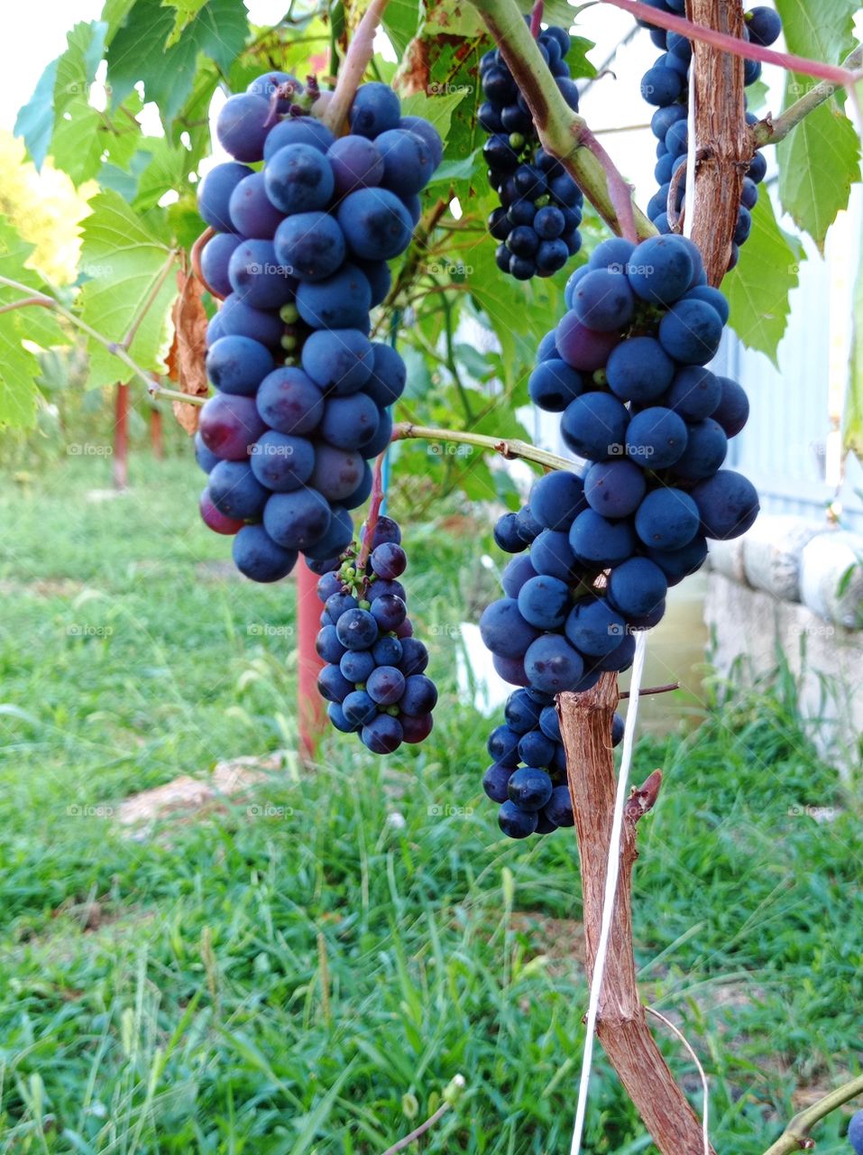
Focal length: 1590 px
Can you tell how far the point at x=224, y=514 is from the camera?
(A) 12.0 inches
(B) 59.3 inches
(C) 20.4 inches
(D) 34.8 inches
(C) 20.4 inches
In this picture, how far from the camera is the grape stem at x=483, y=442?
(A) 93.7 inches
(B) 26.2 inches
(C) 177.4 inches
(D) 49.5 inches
(B) 26.2 inches
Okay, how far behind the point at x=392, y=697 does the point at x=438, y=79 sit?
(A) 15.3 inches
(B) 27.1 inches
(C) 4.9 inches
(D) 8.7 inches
(C) 4.9 inches
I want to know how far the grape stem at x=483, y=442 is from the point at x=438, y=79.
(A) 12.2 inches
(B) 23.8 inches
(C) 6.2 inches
(A) 12.2 inches
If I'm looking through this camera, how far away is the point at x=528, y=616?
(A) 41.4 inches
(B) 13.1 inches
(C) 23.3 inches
(C) 23.3 inches
